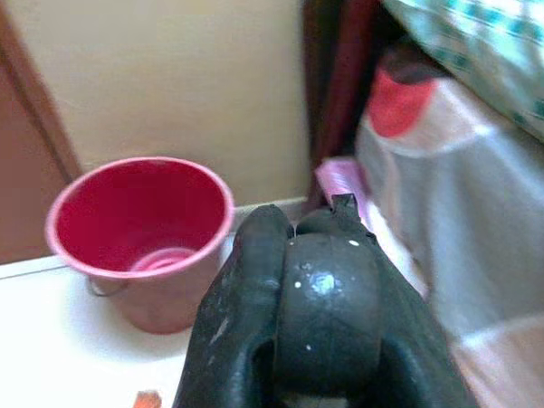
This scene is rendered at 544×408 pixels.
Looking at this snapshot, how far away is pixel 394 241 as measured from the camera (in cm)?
51.0

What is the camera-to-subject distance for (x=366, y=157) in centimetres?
55.9

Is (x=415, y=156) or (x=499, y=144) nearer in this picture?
(x=499, y=144)

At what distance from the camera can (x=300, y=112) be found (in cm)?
71.0

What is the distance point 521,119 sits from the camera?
0.332m

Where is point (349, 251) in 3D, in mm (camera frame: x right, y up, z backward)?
(13, -8, -63)

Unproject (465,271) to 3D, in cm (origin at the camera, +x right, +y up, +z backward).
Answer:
(20.9, -7.3, -39.6)

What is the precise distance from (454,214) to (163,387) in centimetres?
59.3

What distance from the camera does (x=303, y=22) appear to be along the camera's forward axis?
0.555 m

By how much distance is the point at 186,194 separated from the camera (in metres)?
0.742

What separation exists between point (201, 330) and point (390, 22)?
19.62 inches

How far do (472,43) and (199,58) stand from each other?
401 millimetres

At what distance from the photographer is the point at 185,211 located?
0.771 metres

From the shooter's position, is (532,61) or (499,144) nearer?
(532,61)

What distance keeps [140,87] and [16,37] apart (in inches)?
6.86

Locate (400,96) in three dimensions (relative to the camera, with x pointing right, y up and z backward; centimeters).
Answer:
(16.1, 13.5, -45.6)

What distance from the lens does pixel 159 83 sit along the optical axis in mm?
610

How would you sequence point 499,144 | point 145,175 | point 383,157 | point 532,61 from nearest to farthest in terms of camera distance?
point 532,61, point 499,144, point 383,157, point 145,175

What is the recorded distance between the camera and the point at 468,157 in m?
0.374

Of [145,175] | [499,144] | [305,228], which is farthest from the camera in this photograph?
[145,175]

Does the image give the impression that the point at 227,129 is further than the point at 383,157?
Yes

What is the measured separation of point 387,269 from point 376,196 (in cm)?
48.8

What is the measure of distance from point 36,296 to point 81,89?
0.482 meters
